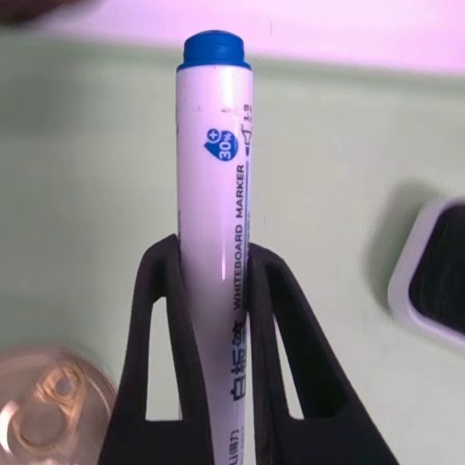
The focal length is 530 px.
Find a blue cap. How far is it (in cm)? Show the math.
Location: (216, 45)
Endpoints: (183, 50), (243, 49)
Size in the image = √((243 - 183)² + (50 - 49)²) = 60 px
Physical size ≈ 1.3 cm
Distance = focal length · physical size / size in the image = 530 · 1.3 / 60 = 11.5 cm
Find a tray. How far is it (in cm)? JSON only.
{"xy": [40, 121], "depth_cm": 23.4}
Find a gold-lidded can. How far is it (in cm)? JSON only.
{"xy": [29, 410], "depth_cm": 19.7}
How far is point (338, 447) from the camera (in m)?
0.079
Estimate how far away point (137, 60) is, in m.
0.235
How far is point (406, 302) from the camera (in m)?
0.225
